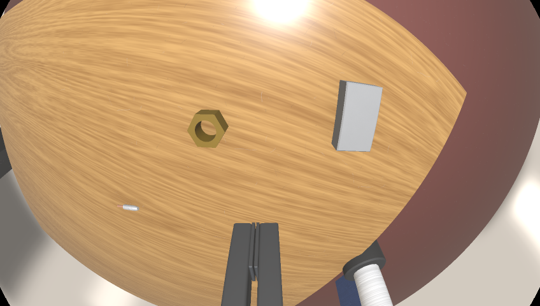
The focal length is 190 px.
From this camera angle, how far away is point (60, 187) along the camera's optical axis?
23.3 cm

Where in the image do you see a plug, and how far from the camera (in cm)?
[128,207], 22.6 cm

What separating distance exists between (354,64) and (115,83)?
0.835 ft

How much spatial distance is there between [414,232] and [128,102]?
2.074 m

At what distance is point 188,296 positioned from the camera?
0.402m

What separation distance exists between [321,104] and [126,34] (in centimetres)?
21.9

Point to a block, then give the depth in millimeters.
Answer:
(356,116), 153 millimeters

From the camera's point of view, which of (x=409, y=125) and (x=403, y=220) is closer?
(x=409, y=125)

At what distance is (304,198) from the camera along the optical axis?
21.8 centimetres

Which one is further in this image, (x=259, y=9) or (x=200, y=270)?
(x=200, y=270)

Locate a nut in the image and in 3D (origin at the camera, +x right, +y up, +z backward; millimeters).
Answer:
(200, 134), at (-67, 18, -173)

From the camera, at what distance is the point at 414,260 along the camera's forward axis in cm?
159.6

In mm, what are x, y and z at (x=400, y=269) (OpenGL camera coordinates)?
(1676, -1504, -1671)

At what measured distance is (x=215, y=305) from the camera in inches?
16.78

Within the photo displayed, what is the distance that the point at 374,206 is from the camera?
22.8 cm

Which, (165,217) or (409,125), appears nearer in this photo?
(409,125)

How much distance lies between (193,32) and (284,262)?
1.136ft

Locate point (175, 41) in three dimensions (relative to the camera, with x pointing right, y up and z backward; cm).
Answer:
(-8.9, 10.4, -13.9)

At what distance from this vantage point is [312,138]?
184mm

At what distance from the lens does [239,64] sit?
15.2 centimetres
